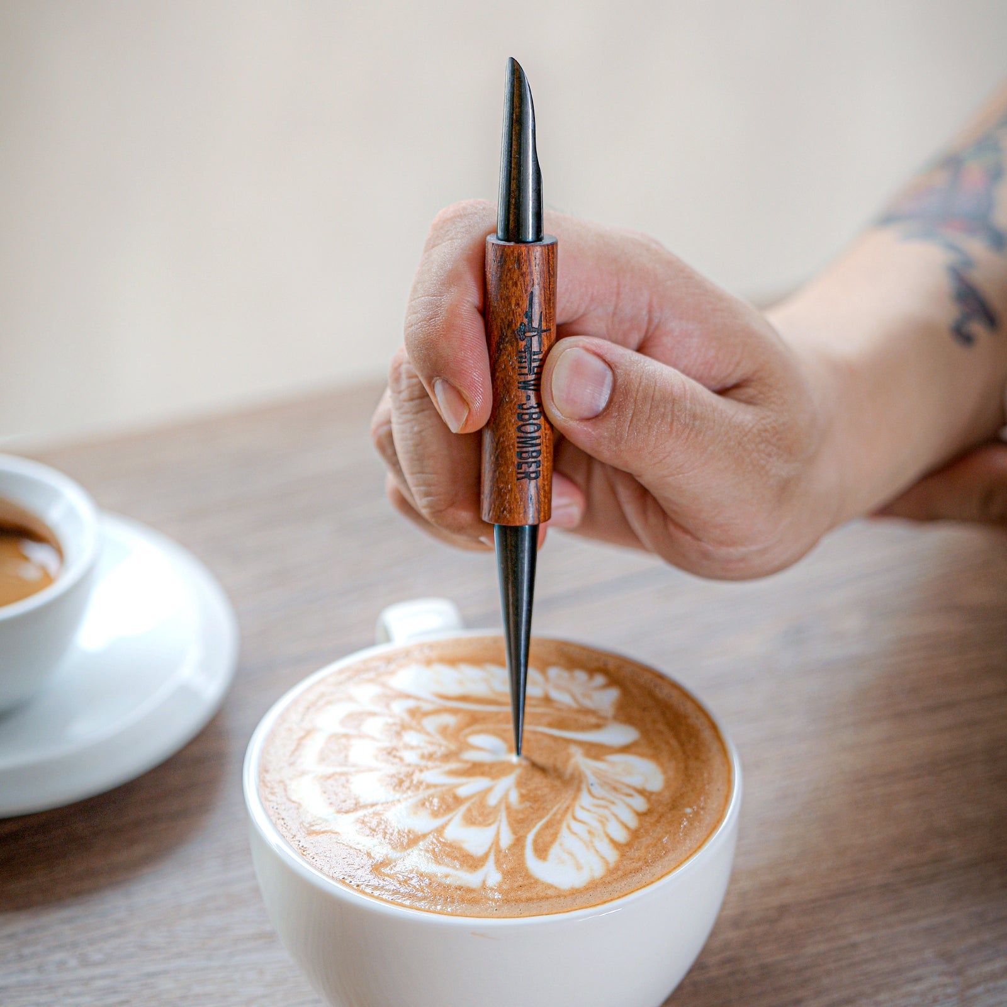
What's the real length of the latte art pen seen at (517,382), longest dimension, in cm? 13.8cm
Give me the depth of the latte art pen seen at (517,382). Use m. 0.310m
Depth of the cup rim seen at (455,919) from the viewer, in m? 0.279m
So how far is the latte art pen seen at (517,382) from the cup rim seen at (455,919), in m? 0.104m
